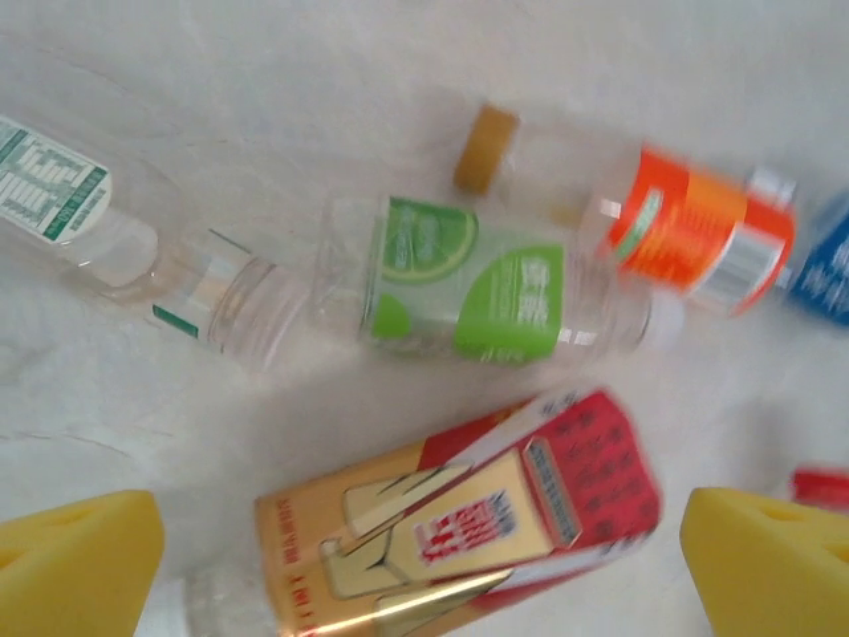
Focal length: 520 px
Please work out how wide the white-capped bottle at [417, 278] is. Tell me briefly. Looks like 5.3 centimetres.
How long do you think the white-capped bottle at [417, 278] is? Tell me briefly. I'd say 15.7 centimetres.
what depth is the white-capped bottle at [417, 278] at
Tell me briefly. The camera is 19.3 centimetres from the white-capped bottle at [417, 278].
